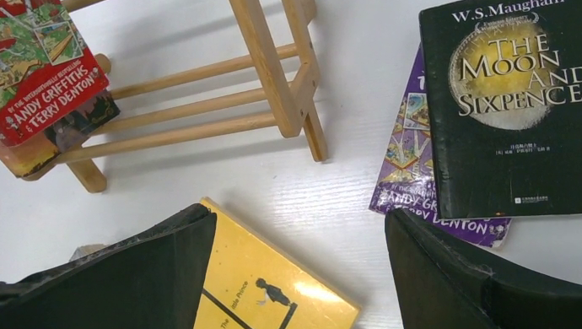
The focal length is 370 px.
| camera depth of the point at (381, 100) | 0.413 metres |
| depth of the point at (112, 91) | 0.520 metres |
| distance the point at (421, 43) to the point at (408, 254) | 0.318 metres |
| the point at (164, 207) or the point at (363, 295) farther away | the point at (164, 207) |
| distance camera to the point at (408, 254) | 0.118 metres |
